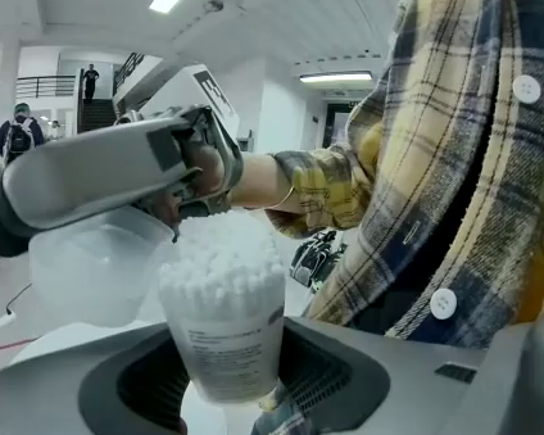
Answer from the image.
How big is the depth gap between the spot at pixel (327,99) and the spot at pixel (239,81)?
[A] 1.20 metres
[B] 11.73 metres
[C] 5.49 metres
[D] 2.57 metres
A
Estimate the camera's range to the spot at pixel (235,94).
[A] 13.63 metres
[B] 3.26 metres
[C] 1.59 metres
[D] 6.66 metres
B
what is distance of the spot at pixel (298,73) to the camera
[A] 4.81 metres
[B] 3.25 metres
B
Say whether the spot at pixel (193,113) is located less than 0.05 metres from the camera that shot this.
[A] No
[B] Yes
A
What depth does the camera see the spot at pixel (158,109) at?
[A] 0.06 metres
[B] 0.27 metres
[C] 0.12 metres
C
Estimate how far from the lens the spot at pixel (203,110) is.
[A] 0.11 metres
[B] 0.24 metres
A
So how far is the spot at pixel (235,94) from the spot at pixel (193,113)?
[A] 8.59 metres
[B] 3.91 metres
B
